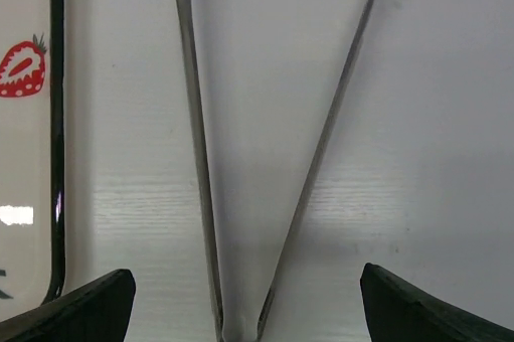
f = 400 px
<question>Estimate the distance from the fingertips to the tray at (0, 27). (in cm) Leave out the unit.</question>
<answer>20.9</answer>
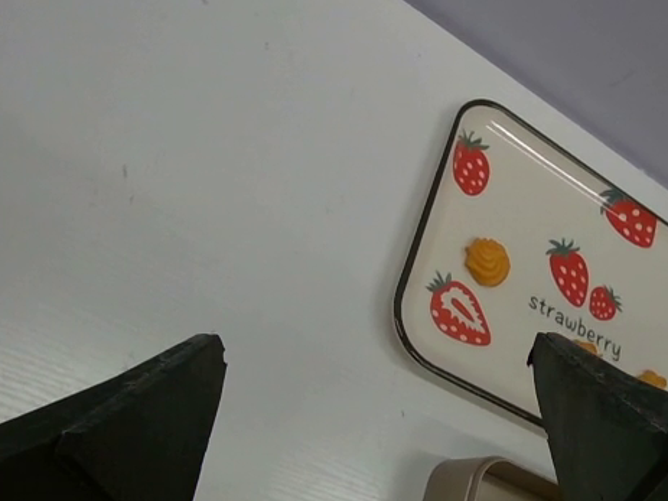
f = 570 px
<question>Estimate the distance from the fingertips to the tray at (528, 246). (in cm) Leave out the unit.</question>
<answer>36.9</answer>
